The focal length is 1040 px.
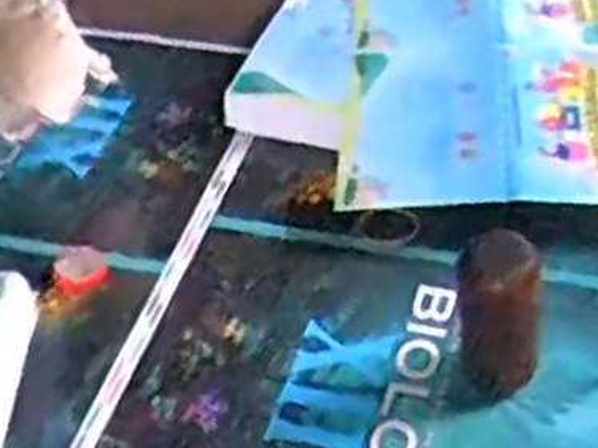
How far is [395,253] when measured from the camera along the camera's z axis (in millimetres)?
648

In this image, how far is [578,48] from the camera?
2.346 feet

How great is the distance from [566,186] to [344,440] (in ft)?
0.681

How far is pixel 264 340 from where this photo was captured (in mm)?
619

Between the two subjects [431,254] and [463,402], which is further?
[431,254]

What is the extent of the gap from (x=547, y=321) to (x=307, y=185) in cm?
19.7

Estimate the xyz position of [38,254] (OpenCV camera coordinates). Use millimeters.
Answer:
(-169, 20, 700)

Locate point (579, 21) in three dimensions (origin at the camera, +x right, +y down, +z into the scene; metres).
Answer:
(0.203, -0.147, 0.731)

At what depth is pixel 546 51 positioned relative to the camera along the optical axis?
28.02 inches

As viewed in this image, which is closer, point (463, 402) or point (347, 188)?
point (463, 402)

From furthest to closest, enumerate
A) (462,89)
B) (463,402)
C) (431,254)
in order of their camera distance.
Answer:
(462,89) > (431,254) > (463,402)

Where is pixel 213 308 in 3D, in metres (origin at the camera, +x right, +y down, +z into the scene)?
(-0.051, 0.052, 0.642)

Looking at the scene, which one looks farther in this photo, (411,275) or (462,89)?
(462,89)

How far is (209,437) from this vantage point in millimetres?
580

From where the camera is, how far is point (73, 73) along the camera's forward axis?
69.8 cm

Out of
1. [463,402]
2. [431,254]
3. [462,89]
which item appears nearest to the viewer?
[463,402]

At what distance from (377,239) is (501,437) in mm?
154

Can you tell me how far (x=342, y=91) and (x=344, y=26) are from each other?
6.4 centimetres

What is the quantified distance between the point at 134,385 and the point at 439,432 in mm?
181

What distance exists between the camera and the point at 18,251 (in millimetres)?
705

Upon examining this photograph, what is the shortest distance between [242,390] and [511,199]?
19.9cm

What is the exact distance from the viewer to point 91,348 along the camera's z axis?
65.0cm

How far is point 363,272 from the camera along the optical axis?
2.117 feet
